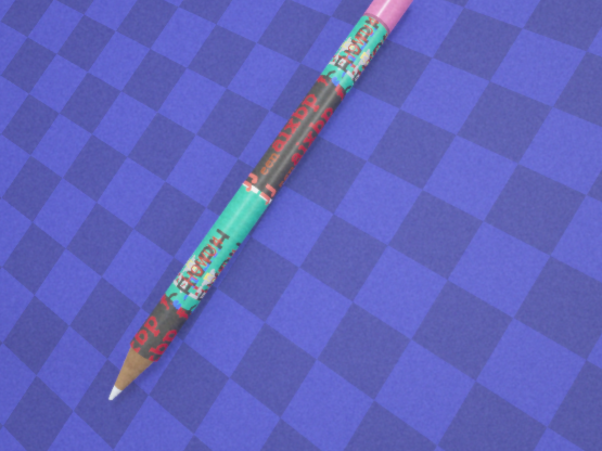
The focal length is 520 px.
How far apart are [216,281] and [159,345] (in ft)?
0.072

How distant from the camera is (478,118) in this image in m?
0.133

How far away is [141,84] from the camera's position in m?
0.168

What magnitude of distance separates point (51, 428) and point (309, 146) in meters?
0.106

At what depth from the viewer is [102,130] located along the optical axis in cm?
16.7

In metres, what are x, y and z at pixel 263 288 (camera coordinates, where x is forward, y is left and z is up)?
(0.139, 0.010, -0.017)

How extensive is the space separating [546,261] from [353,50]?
0.236 feet

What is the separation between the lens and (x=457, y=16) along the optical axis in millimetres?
142

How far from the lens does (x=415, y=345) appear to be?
0.124 meters

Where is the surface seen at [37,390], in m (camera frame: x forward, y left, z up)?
(0.151, 0.076, -0.047)

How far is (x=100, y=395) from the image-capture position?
145 millimetres

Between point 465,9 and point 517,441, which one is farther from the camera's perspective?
point 465,9

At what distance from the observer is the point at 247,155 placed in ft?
0.492

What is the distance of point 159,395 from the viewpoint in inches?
5.50

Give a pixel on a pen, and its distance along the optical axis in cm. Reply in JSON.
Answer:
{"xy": [265, 181], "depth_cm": 13.7}

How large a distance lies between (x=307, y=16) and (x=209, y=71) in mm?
34
